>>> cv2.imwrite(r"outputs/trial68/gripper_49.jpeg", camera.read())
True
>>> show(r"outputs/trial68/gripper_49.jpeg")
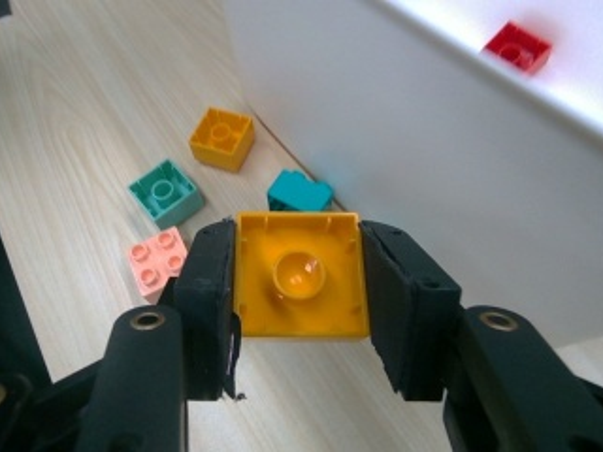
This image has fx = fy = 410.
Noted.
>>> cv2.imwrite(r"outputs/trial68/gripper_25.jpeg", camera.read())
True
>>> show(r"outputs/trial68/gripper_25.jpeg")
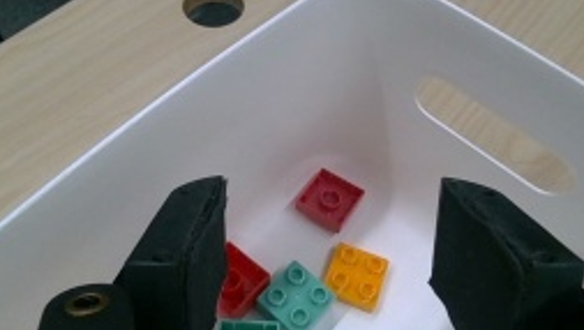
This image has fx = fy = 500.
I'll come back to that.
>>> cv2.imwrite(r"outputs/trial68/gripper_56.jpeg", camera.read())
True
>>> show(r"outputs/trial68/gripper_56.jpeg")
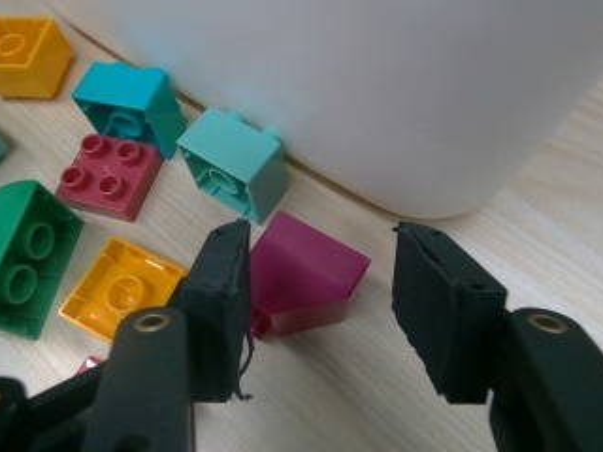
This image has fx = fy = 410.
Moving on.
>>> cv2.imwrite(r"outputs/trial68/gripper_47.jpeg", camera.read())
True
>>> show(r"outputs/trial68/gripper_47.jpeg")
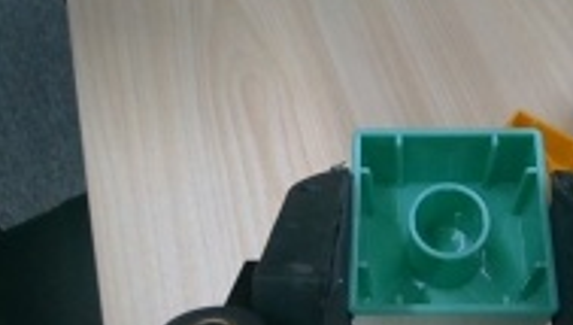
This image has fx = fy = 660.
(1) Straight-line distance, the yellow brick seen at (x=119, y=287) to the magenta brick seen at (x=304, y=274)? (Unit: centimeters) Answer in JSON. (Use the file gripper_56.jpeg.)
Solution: {"answer_cm": 7.5}
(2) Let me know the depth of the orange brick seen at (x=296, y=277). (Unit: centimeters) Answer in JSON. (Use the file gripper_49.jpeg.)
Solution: {"answer_cm": 9.1}
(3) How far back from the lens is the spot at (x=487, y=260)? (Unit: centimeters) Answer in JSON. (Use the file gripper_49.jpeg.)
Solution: {"answer_cm": 15.9}
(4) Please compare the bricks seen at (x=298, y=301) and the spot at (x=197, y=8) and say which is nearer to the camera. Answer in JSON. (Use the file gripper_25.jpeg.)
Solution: {"answer": "bricks seen at (x=298, y=301)"}
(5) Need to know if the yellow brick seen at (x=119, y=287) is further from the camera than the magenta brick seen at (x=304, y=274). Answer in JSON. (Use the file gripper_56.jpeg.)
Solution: {"answer": true}
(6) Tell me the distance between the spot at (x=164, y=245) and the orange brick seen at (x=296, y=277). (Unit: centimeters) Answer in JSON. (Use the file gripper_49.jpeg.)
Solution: {"answer_cm": 14.7}
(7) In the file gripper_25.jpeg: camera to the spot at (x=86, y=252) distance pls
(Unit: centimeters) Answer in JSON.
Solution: {"answer_cm": 18.3}
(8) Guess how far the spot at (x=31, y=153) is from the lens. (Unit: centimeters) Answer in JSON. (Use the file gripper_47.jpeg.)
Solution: {"answer_cm": 110.3}
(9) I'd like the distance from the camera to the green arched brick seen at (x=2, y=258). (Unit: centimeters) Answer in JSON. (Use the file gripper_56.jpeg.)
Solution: {"answer_cm": 12.1}
